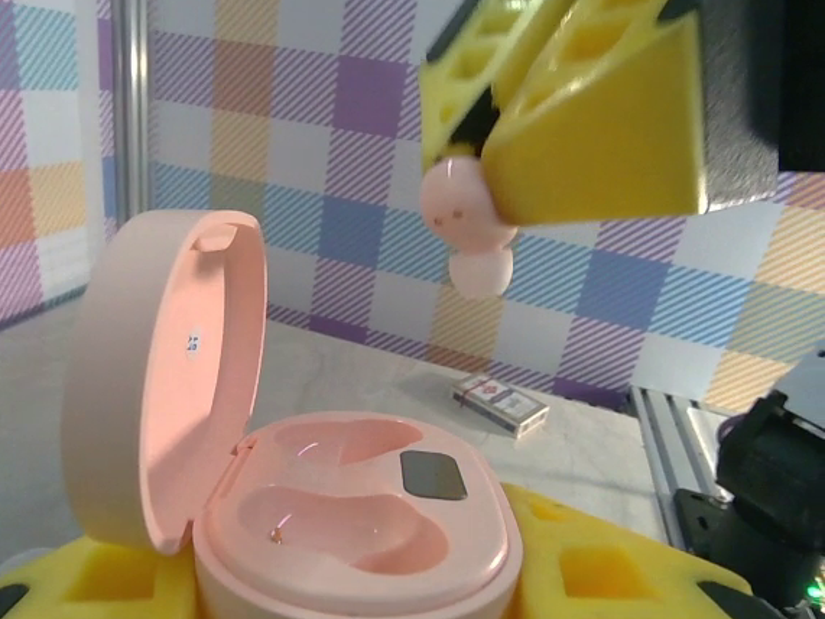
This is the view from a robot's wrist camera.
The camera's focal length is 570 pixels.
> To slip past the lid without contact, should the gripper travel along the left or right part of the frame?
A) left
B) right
B)
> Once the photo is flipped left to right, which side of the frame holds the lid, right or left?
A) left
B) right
B)
